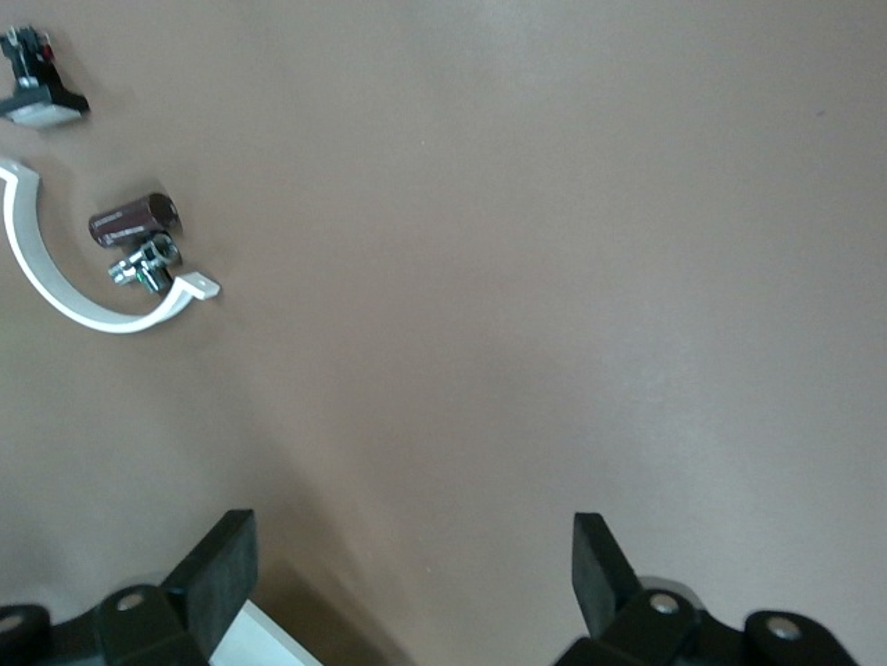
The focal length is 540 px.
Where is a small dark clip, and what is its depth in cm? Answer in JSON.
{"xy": [42, 97], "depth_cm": 38.8}
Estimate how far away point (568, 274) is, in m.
0.402
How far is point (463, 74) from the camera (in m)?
0.365
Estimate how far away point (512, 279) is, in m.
0.410
